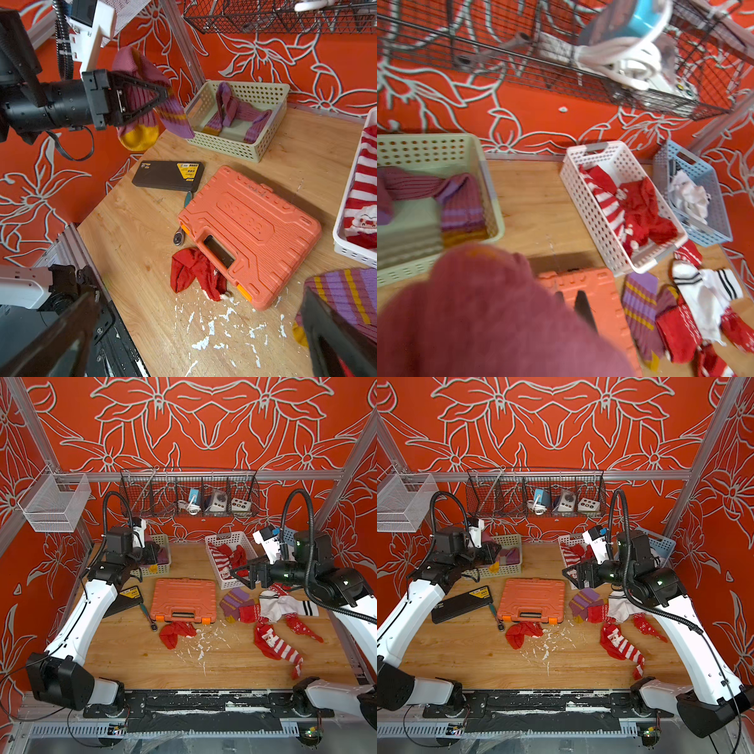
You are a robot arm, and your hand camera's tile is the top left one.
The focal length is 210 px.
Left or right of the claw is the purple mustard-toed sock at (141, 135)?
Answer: Left.
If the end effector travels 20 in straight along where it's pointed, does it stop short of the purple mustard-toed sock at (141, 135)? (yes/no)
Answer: No.
